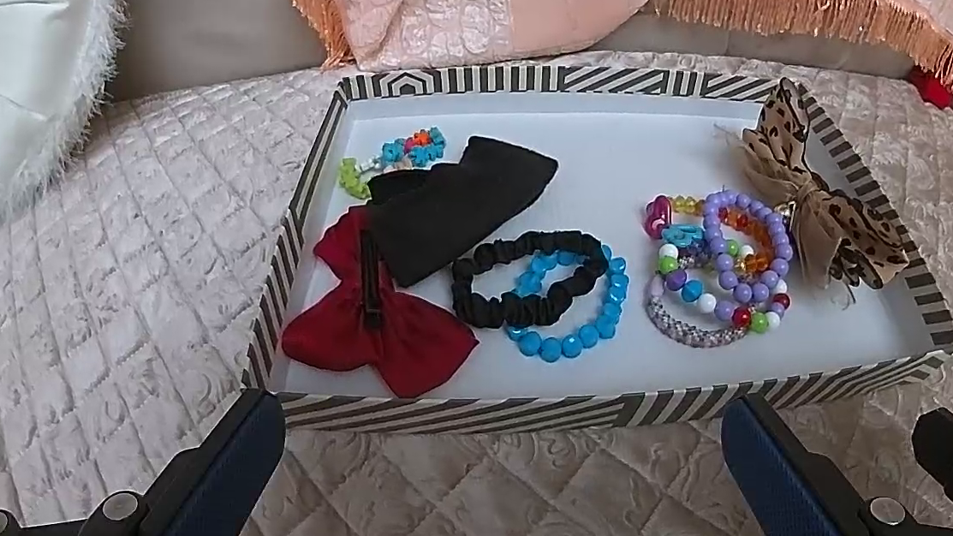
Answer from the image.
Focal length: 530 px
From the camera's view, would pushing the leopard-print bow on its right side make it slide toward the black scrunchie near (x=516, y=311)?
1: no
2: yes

2: yes

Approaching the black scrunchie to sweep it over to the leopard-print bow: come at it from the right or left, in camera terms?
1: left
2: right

1: left

